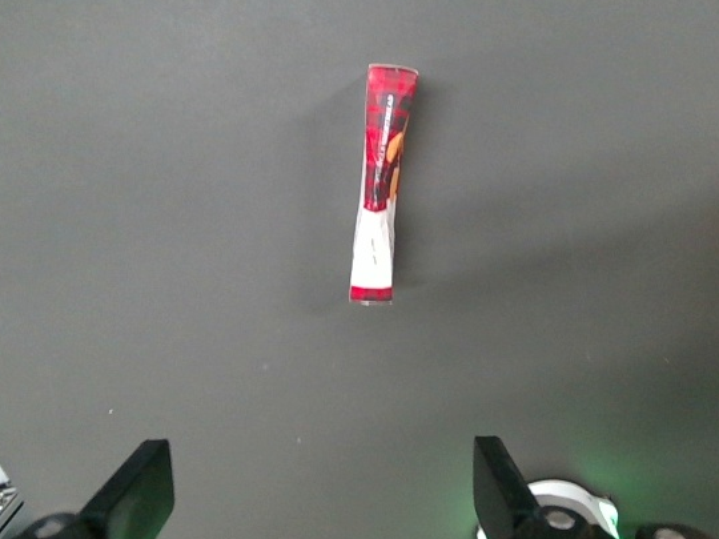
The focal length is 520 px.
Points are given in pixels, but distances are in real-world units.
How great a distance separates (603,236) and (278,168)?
0.361 metres

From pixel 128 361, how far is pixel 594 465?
1.987 ft

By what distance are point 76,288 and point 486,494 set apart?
1.913 ft

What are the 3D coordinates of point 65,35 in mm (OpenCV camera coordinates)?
(-288, -230, 505)

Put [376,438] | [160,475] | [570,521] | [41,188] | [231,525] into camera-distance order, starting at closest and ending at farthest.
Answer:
[570,521]
[160,475]
[41,188]
[376,438]
[231,525]

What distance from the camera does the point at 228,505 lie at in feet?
2.265

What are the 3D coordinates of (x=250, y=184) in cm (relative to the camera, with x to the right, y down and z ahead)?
(-11.6, -9.1, 55.1)

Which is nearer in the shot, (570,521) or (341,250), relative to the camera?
(570,521)

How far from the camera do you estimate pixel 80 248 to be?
57.5 centimetres

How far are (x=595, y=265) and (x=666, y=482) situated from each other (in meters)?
0.334

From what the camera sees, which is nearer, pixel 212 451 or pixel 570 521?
pixel 570 521

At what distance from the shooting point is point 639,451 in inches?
26.03

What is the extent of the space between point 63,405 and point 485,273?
54.4cm

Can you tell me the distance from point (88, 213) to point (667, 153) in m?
0.622

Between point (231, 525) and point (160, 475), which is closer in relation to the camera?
point (160, 475)

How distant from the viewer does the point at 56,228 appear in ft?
1.863

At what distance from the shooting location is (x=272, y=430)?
65.1 cm

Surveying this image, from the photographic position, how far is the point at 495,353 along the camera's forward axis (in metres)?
0.615

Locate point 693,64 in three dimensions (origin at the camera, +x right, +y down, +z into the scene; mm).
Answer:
(329, -202, 511)

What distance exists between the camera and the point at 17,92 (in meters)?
0.522

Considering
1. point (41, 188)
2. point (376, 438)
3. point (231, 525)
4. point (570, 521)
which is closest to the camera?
point (570, 521)

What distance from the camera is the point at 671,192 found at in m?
0.552

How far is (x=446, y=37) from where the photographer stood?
1.655 ft
